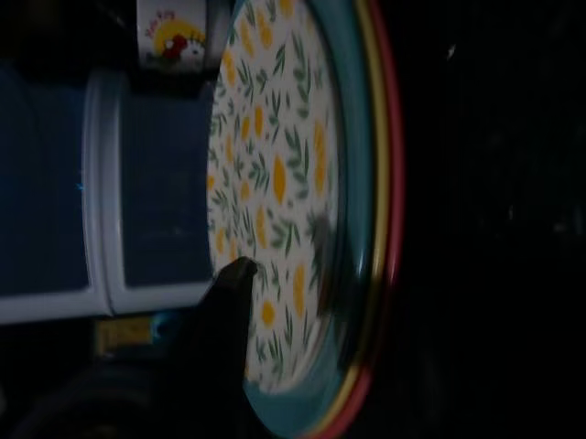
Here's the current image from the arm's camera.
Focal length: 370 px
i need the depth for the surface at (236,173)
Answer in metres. About 0.223 metres.
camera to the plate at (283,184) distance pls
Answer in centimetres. About 16.4 centimetres.
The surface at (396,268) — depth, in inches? About 3.8 inches.
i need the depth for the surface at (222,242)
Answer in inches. About 9.8 inches.
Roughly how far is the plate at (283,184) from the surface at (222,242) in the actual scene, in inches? About 4.0 inches.
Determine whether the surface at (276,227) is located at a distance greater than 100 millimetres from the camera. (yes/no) Yes.
